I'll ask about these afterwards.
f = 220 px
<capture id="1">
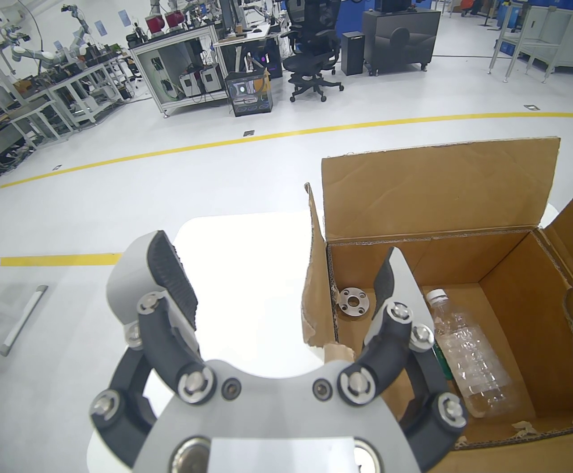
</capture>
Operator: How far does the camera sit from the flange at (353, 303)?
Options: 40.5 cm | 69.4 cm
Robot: 40.5 cm
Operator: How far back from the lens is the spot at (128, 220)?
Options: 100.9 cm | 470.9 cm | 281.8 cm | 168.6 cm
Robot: 168.6 cm
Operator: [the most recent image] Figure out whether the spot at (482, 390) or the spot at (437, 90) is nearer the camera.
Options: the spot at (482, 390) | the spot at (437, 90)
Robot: the spot at (482, 390)
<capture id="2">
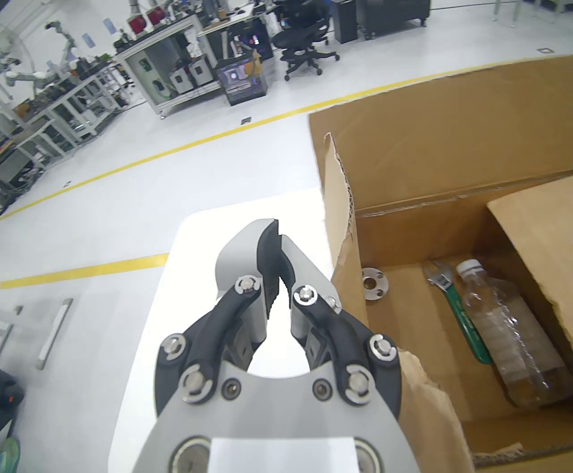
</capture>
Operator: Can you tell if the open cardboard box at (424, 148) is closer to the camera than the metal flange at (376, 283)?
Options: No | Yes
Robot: Yes
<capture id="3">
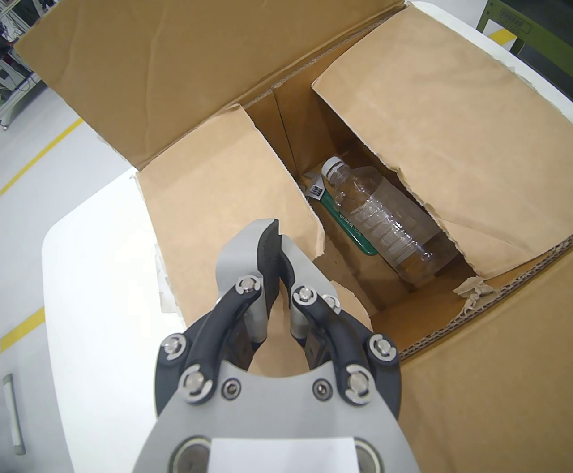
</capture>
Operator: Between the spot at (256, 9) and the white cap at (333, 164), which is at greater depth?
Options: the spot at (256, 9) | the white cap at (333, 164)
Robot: the white cap at (333, 164)
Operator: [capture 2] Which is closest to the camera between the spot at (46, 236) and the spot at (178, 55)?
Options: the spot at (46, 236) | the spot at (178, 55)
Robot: the spot at (46, 236)
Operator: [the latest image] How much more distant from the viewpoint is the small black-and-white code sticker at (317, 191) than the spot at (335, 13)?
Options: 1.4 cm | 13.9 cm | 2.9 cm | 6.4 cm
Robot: 13.9 cm
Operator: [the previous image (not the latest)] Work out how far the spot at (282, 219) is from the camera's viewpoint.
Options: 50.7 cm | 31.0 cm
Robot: 50.7 cm
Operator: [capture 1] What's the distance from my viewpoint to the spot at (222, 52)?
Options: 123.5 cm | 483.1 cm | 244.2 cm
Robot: 244.2 cm
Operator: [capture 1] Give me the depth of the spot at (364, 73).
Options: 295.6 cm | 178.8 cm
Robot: 295.6 cm
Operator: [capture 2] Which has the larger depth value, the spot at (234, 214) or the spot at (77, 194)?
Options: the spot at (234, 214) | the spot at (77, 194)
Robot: the spot at (77, 194)
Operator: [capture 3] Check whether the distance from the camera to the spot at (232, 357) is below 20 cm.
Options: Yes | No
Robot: Yes
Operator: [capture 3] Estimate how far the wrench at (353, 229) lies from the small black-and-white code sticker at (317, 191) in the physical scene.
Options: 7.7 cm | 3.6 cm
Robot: 7.7 cm
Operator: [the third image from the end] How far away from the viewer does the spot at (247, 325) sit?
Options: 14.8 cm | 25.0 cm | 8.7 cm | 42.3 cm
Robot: 42.3 cm
